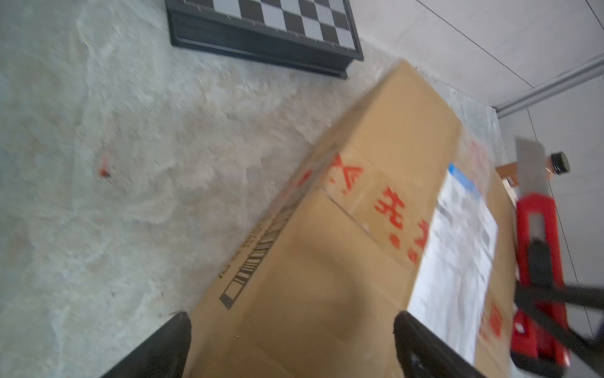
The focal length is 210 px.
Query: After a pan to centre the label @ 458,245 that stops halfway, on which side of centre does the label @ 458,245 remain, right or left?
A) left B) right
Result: B)
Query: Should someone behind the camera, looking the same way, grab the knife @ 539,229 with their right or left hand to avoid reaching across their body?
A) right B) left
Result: A)
